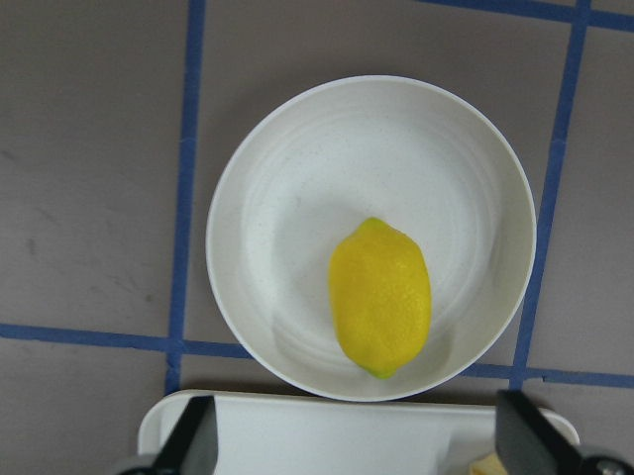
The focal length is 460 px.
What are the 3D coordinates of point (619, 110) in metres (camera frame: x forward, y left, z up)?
(0.293, -0.192, 0.081)

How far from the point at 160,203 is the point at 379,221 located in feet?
0.451

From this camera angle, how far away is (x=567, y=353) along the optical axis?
12.71 inches

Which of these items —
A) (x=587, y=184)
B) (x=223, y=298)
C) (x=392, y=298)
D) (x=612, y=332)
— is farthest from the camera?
(x=612, y=332)

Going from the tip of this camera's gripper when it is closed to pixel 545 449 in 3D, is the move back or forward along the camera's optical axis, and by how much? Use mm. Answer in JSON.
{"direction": "back", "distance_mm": 48}

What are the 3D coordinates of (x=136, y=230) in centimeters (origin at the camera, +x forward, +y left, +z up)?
(29.3, 11.6, 0.5)

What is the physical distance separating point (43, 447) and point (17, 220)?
0.159m

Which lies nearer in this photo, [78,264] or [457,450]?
[78,264]

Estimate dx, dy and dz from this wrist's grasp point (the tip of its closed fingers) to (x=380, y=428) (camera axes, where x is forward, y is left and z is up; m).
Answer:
(0.164, -0.032, -0.077)

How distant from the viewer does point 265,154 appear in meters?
0.278

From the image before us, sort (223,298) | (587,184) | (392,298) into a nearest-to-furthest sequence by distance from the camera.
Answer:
(392,298) → (223,298) → (587,184)

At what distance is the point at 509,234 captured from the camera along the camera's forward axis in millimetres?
291

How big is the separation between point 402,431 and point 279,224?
171 mm

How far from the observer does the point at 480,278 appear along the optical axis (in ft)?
0.993

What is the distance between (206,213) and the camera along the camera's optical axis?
11.55 inches

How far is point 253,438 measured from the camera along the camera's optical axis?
32.1 cm

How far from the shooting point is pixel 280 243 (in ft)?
0.968

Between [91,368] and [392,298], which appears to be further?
[91,368]

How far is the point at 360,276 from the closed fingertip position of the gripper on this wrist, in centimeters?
9.6

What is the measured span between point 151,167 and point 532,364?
0.289 metres

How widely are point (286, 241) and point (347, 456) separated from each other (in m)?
0.161

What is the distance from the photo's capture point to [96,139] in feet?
0.925

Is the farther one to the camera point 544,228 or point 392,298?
point 544,228

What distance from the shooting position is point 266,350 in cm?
28.9

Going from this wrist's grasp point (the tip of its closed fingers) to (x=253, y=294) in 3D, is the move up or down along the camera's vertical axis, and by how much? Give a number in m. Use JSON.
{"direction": "up", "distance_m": 0.021}

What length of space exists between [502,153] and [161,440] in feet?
0.959

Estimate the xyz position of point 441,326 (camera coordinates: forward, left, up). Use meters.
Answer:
(0.308, -0.082, -0.059)
